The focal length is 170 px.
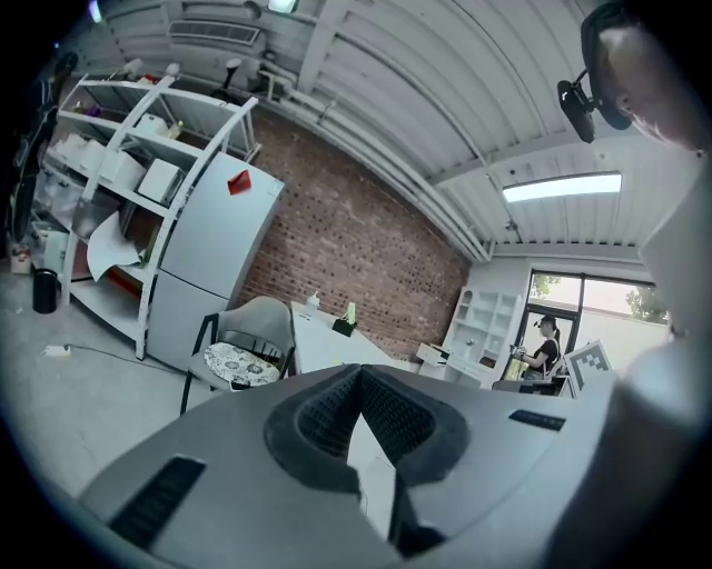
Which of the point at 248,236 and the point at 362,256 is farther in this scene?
the point at 362,256

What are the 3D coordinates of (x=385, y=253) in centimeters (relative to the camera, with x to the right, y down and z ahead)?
(33.5, -37.2, 213.1)

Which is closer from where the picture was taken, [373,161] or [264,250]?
[264,250]

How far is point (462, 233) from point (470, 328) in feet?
5.234

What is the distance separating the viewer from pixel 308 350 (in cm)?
64.9

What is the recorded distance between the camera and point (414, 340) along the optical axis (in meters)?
2.575

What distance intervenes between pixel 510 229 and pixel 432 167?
1.290 meters

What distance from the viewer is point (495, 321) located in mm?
2190

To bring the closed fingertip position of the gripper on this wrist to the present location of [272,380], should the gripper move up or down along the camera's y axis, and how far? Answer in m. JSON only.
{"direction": "down", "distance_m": 0.447}

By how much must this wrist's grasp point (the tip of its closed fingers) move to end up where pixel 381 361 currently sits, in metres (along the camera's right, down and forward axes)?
(0.115, 0.396, 0.791)

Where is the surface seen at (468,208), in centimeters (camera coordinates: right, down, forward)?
(170.8, -116.5, 223.8)

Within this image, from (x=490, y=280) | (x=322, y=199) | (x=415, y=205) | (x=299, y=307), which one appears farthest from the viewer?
(x=490, y=280)

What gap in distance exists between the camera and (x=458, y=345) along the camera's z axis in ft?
8.487

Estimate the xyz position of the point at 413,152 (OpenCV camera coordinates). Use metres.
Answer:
(0.677, -1.640, 1.759)

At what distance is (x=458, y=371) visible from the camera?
2.334 meters

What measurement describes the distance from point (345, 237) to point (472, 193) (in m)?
1.889

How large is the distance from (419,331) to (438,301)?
24.50 inches

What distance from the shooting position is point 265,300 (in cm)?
102.1

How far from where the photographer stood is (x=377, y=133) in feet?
5.425

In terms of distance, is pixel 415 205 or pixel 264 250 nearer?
pixel 264 250

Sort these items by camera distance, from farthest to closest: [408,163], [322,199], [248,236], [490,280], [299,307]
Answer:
[490,280], [408,163], [322,199], [299,307], [248,236]

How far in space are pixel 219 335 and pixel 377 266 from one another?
1752mm

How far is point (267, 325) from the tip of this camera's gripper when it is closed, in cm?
109.2

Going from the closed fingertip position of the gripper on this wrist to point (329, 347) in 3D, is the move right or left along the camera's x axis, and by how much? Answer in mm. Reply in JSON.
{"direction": "left", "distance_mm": 154}

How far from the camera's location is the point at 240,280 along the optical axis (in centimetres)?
111.6

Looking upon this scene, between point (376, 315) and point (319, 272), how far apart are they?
0.928 metres

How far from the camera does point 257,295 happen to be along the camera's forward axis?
1.514 m
